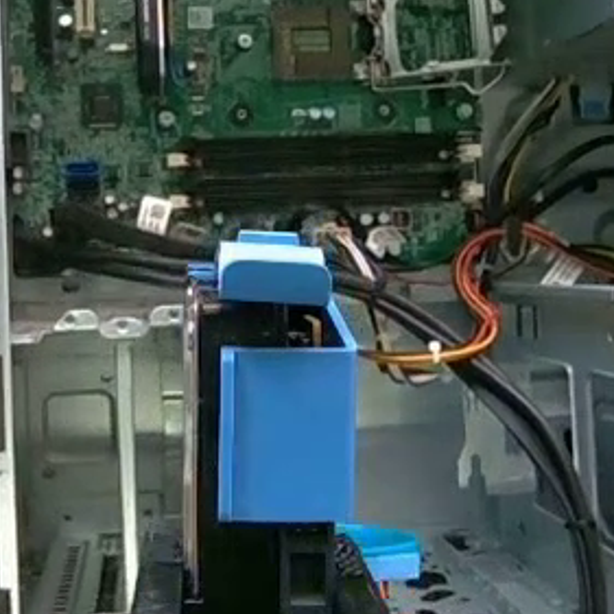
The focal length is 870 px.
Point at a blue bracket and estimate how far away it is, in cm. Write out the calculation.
Position in the image: (285, 398)
Edges: (222, 378), (358, 377)
Span in the image = sqrt((358 - 222)^2 + (378 - 377)^2) = 136 px
Actual span ≈ 2.0 cm
Distance from the camera = focal length * actual span / span in the image = 870 * 2.0 / 136 = 12.8 cm
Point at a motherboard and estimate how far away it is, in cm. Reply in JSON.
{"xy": [245, 16], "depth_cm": 45.2}
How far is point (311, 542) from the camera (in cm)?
12.8
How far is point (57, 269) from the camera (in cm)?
43.4
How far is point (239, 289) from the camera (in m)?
0.13
